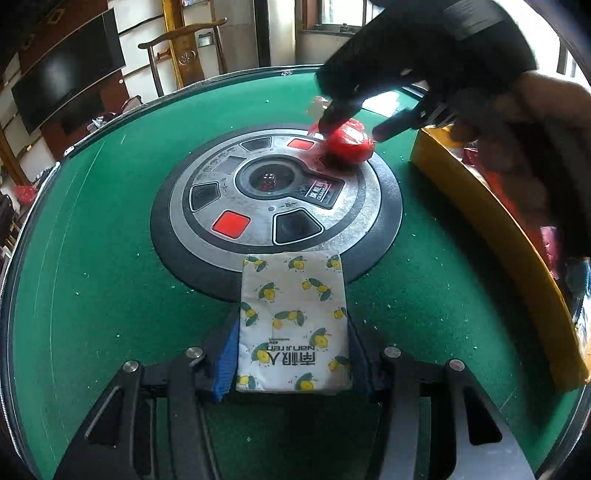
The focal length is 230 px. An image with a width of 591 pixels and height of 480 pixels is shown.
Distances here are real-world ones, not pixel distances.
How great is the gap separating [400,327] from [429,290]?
0.033 m

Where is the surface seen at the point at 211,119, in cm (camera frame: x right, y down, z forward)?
(-11.2, -18.0, 26.3)

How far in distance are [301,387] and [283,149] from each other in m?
0.196

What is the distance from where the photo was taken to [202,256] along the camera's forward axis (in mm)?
139

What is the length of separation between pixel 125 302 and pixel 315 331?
0.414ft

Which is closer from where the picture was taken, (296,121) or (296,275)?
(296,275)

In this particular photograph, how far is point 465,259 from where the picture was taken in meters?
0.133

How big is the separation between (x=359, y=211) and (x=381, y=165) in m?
0.069

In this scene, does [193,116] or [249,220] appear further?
[193,116]

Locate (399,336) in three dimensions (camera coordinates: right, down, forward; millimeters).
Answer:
(57, 47, 108)

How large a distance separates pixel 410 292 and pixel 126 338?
179 mm

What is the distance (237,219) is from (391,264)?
0.352 ft

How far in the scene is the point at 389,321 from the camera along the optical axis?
0.371ft

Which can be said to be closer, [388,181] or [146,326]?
[146,326]

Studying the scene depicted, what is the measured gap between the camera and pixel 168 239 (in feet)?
0.486

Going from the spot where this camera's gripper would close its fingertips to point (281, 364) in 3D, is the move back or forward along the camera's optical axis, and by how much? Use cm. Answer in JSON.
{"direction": "back", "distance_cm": 4.6}

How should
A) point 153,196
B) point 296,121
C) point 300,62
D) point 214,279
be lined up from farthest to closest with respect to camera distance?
point 300,62, point 296,121, point 153,196, point 214,279

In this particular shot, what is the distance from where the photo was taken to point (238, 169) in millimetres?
188

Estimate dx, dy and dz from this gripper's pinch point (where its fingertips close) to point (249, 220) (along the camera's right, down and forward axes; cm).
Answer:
(-3.0, -5.5, 2.4)

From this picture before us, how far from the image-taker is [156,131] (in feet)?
0.868

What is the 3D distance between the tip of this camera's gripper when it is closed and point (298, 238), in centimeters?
4.4

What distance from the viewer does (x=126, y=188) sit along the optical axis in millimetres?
189

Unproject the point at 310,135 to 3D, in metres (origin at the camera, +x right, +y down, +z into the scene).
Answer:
(0.018, -0.121, 0.219)

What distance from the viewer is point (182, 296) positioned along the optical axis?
125 mm

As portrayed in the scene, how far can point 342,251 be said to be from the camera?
138 millimetres

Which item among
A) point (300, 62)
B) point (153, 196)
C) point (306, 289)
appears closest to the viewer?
point (306, 289)

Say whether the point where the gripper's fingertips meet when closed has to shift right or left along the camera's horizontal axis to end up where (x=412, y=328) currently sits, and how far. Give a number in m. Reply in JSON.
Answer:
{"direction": "right", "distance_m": 0.067}
